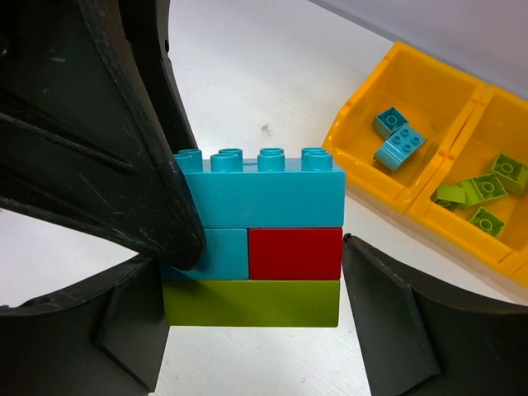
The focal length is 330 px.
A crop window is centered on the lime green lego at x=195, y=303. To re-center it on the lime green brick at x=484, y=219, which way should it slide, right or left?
right

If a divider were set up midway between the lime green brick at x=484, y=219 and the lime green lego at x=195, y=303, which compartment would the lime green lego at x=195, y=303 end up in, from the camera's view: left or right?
left

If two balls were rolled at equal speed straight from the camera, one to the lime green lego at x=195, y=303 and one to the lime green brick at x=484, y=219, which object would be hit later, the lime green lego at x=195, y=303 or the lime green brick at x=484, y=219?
the lime green brick

